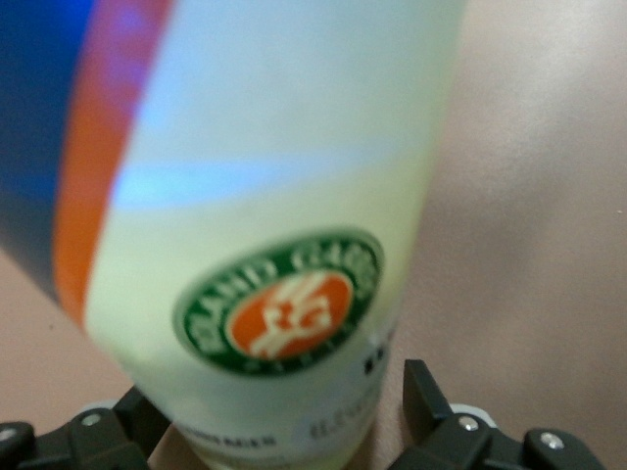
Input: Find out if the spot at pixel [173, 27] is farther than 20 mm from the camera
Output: yes
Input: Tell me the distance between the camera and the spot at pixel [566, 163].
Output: It's about 252 mm away.
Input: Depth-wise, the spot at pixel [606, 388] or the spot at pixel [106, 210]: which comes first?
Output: Pretty sure it's the spot at pixel [106, 210].
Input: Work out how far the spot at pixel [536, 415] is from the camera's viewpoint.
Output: The spot at pixel [536, 415] sits about 148 mm away.
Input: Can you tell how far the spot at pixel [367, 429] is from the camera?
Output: 144 mm or so.
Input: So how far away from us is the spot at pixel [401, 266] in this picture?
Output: Somewhere near 162 mm.
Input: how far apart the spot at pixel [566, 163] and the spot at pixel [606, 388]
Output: Looks like 156 mm.
